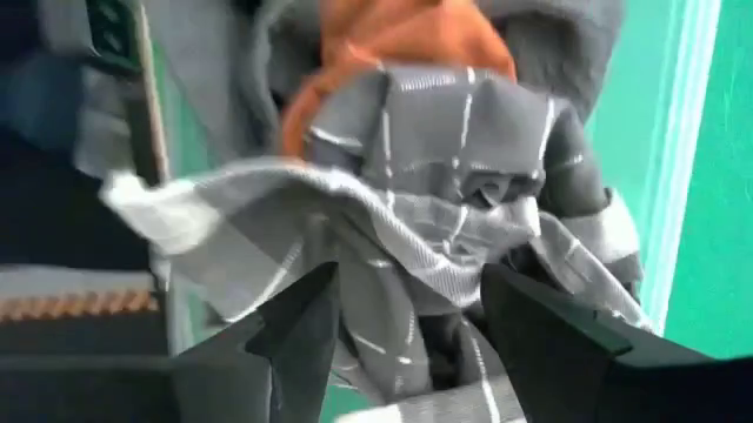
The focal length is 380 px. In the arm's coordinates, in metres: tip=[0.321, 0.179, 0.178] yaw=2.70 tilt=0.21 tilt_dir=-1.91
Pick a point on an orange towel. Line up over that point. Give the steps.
Orange towel: at (408, 31)
Spot straight below the gripper: (418, 273)
Gap right in the image ≈ -0.003 m
Gap up in the image ≈ 0.075 m
Image right, in the arm's axes = (cos(yaw), sin(yaw)) = (cos(2.70), sin(2.70)) = (-0.904, 0.427)
Image up, in the arm's axes = (-sin(yaw), cos(yaw)) = (-0.427, -0.904)
Move = gap right × image right + gap up × image up = -0.003 × (-0.904, 0.427) + 0.075 × (-0.427, -0.904) = (-0.029, -0.069) m
New position = tip + move = (0.321, 0.179) + (-0.029, -0.069) = (0.292, 0.110) m
Distance to move = √((-0.029)² + (-0.069)²) = 0.075 m
Lined up already (within 0.02 m)? 0.075 ≥ 0.02, so no
